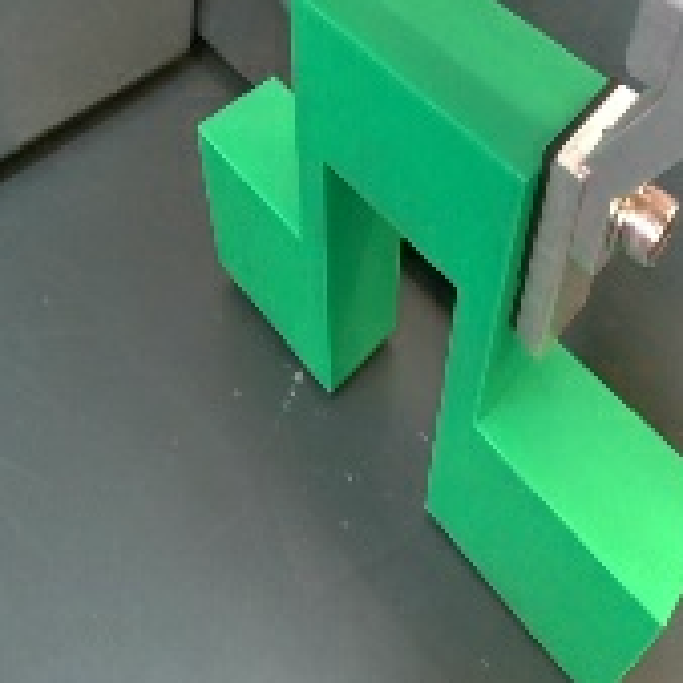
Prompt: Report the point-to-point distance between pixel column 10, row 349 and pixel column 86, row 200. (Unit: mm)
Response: 57 mm

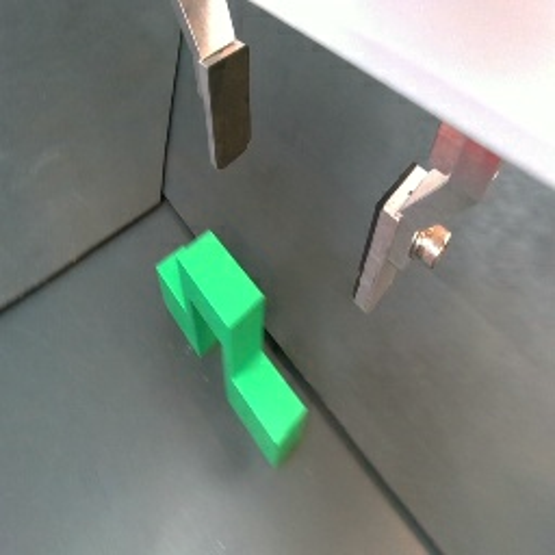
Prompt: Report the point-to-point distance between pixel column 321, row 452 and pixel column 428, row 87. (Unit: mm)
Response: 254 mm

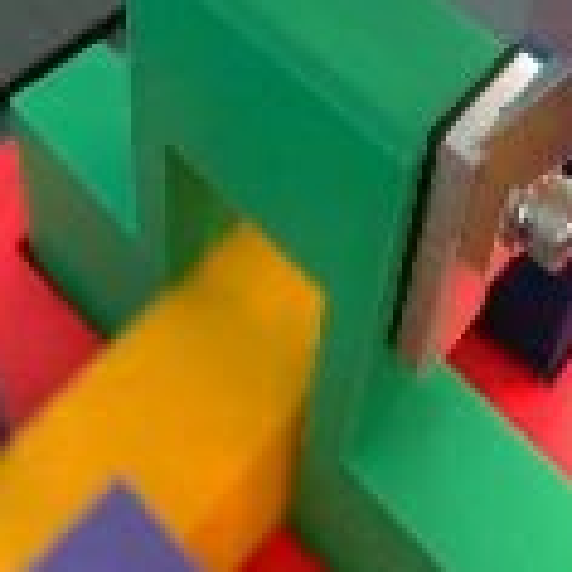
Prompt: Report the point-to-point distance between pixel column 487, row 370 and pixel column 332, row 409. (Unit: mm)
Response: 69 mm

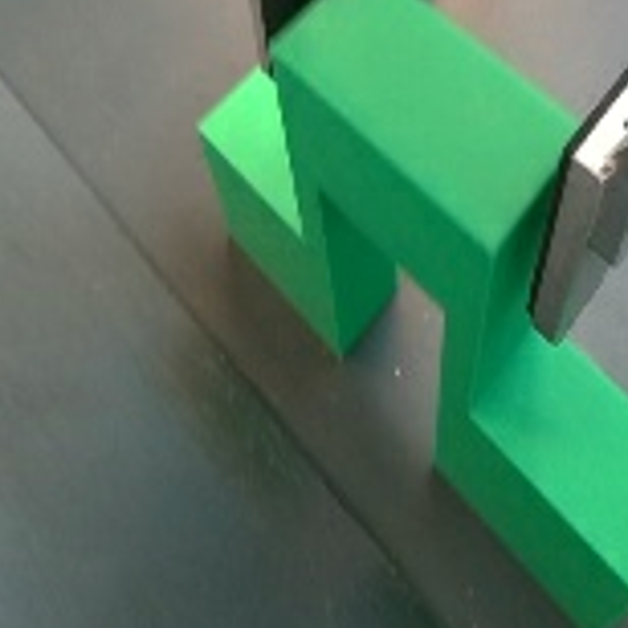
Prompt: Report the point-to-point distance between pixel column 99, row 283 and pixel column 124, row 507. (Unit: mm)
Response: 74 mm

